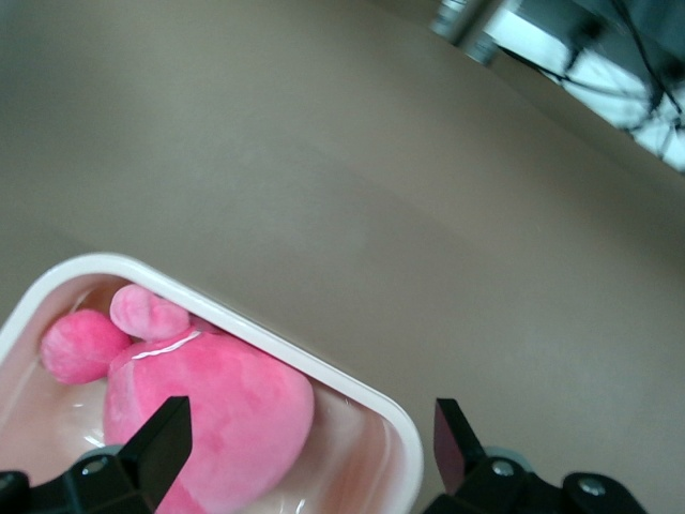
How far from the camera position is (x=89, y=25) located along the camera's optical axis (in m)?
0.45

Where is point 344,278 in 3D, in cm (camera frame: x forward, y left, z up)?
(47.0, 0.1, -2.3)

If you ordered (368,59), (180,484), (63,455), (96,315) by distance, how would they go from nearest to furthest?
1. (180,484)
2. (96,315)
3. (63,455)
4. (368,59)

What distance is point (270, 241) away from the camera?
462 mm

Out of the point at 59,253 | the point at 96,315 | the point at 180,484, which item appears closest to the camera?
the point at 180,484

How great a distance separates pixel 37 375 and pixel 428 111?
0.49 m

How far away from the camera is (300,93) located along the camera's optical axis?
0.48 m

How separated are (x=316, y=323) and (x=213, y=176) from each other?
0.657ft

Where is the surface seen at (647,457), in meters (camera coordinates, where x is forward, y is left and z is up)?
(0.502, -0.369, -0.244)

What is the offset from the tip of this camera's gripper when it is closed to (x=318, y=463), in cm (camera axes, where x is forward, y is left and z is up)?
(27.2, 1.7, -15.7)

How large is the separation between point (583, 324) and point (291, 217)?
0.38 meters

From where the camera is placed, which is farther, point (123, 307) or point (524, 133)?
point (524, 133)

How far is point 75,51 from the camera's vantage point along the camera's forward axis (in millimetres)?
449

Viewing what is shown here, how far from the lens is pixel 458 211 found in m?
0.49

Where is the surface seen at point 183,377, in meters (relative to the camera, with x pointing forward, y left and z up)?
(0.325, 0.128, -0.094)

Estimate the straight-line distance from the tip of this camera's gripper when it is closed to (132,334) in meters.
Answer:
0.24

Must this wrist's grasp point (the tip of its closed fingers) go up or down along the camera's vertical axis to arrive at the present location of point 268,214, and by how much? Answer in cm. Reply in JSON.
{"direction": "up", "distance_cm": 10.9}

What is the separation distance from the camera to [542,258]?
19.68 inches

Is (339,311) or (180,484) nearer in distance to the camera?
(180,484)

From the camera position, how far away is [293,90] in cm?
47.5

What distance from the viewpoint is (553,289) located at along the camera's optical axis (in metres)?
0.50

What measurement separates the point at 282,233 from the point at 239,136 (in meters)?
0.12

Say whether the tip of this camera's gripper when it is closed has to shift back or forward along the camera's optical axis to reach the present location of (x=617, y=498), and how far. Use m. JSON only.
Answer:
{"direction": "back", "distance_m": 0.071}

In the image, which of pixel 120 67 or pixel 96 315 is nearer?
pixel 96 315

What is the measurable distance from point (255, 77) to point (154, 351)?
1.044 ft

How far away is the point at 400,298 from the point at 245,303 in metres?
0.17

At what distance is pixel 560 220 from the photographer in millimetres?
506
